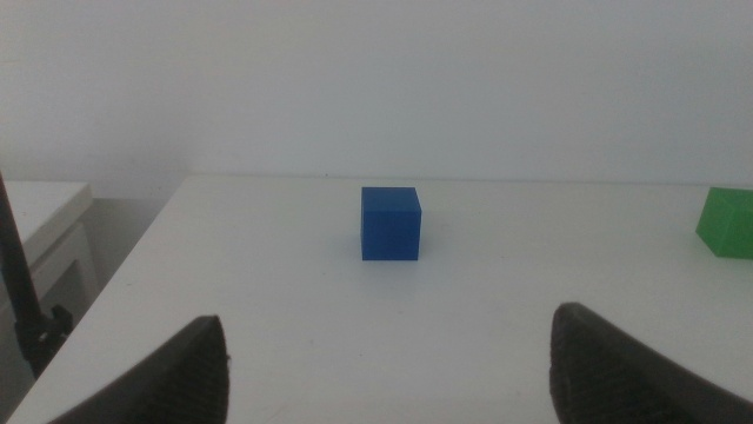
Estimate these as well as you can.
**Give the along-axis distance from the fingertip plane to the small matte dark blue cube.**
13.4 inches.

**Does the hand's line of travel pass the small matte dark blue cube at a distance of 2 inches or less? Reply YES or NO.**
NO.

